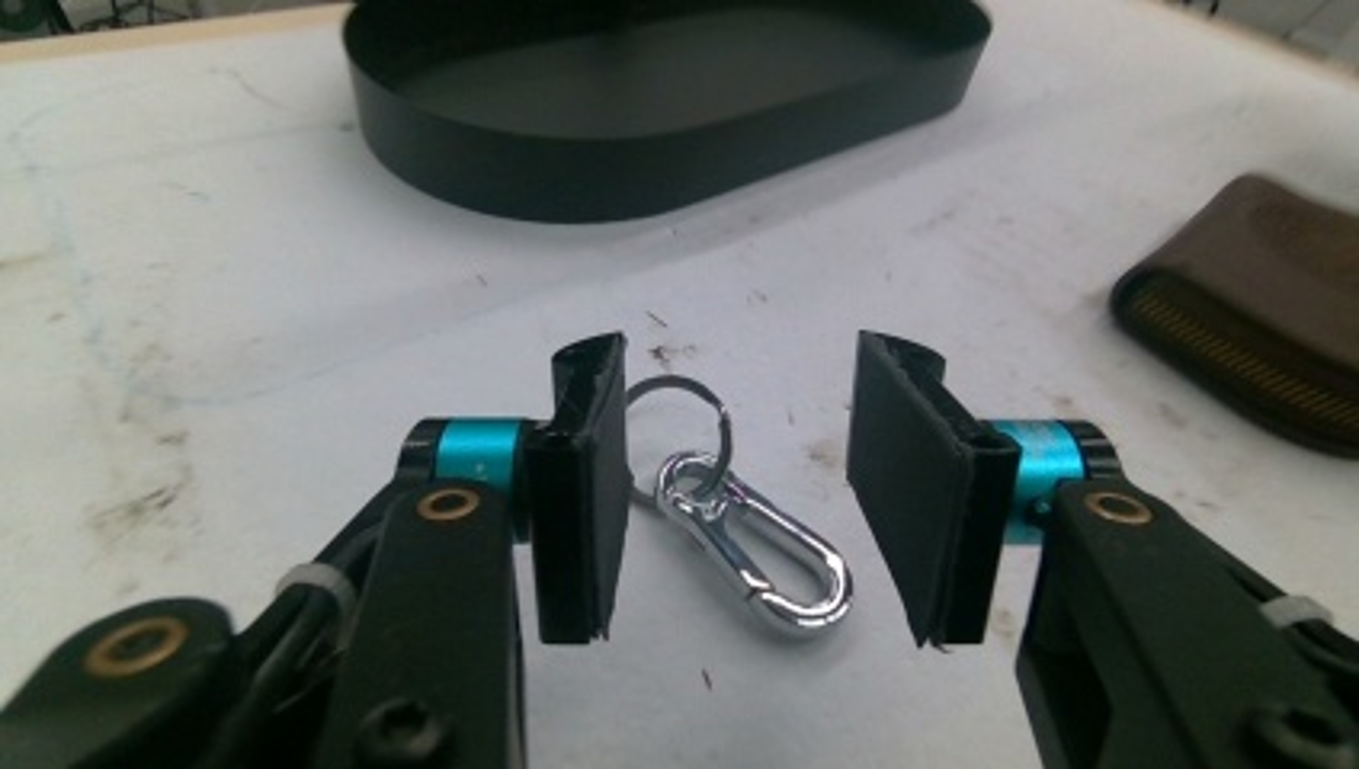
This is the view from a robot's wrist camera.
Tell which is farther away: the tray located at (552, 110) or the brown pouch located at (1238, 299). the tray
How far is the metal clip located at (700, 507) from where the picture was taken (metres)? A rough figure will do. 0.15 metres
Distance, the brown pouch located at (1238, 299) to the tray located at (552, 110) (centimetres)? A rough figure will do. 24 centimetres
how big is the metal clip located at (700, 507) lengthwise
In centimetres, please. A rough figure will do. 5 centimetres
